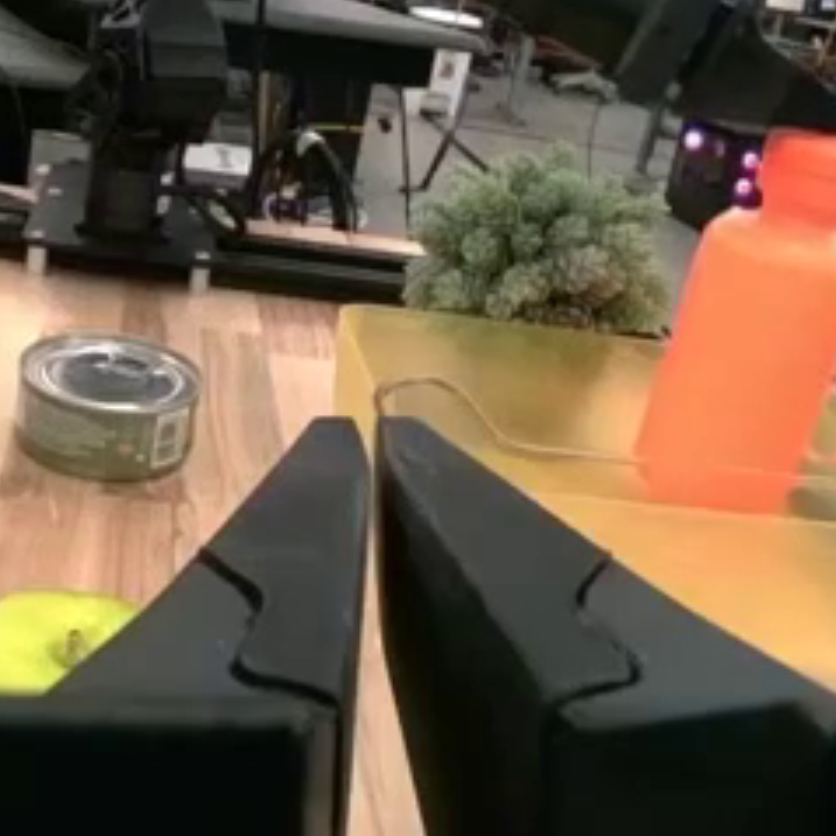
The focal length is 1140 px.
gripper aperture needed for the silver can seen at (106, 386)? In cm, please. Just the number.
7.8

How far back from the lens is the green apple? In cm, please. Just the number.
29.5

